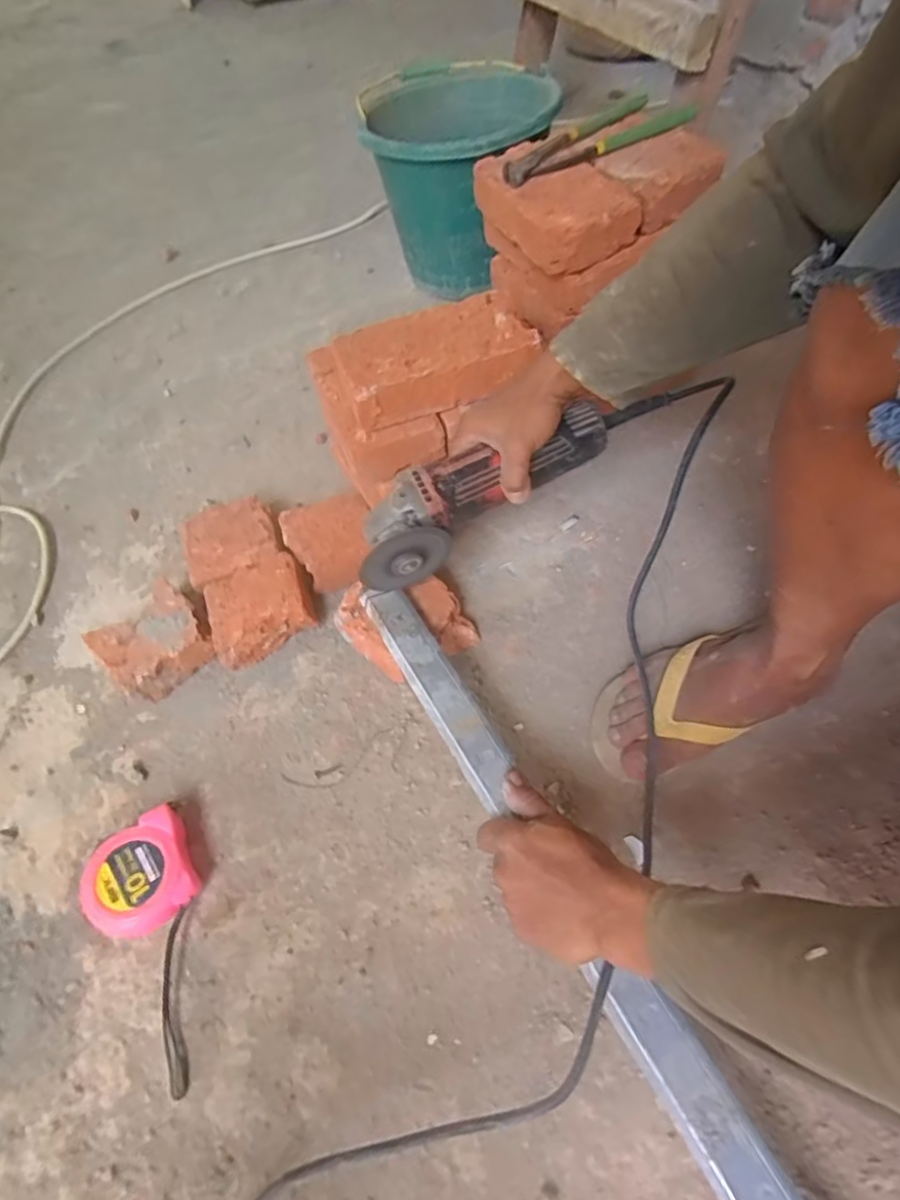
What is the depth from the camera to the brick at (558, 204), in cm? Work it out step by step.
Edge pixels: (477, 162), (628, 246)
Actual span across the view ≈ 19.4 cm
Span in pixels = √((628 − 477)² + (246 − 162)²) = 173 px
Focal length ≈ 610 px
Depth = focal length × actual span ÷ span in pixels = 610 × 19.4 ÷ 173 = 68.4 cm
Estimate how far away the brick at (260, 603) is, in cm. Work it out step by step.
Edge pixels: (210, 631), (312, 589)
Actual span across the view ≈ 11.9 cm
Span in pixels = √((312 − 210)² + (631 − 589)²) = 110 px
Depth = focal length × actual span ÷ span in pixels = 610 × 11.9 ÷ 110 = 66.0 cm
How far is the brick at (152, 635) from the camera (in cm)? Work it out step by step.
Edge pixels: (106, 670), (203, 602)
Actual span across the view ≈ 12.6 cm
Span in pixels = √((203 − 106)² + (670 − 602)²) = 118 px
Depth = focal length × actual span ÷ span in pixels = 610 × 12.6 ÷ 118 = 65.1 cm
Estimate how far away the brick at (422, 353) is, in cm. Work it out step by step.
Edge pixels: (343, 388), (537, 333)
Actual span across the view ≈ 20.7 cm
Span in pixels = √((537 − 343)² + (388 − 333)²) = 202 px
Depth = focal length × actual span ÷ span in pixels = 610 × 20.7 ÷ 202 = 62.5 cm
